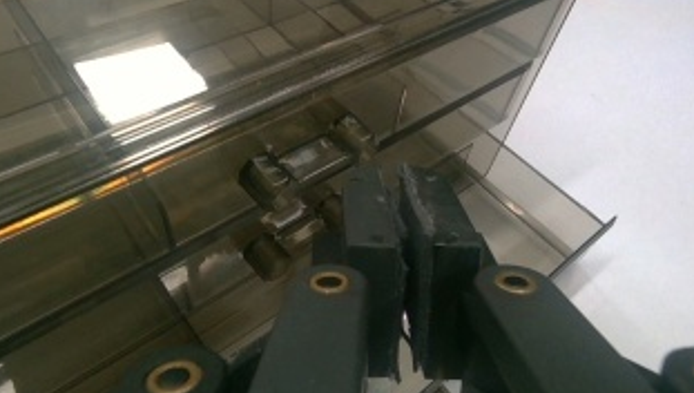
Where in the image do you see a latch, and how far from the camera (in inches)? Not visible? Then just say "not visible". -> (300,170), 4.5 inches
